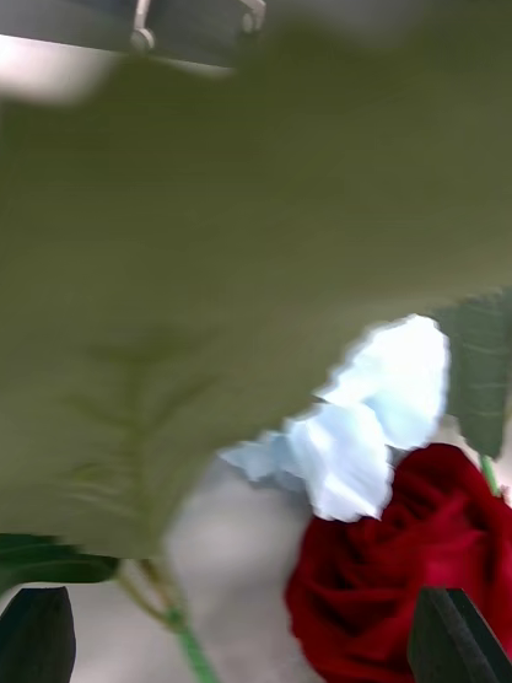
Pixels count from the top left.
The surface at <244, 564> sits 166 millimetres from the camera.
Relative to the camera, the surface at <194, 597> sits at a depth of 157 millimetres.
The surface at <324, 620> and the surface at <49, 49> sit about 284 millimetres from each other.
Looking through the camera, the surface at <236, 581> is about 163 millimetres away.
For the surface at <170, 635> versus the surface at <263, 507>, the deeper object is the surface at <263, 507>.
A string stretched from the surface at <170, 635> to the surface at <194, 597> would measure 14 millimetres.
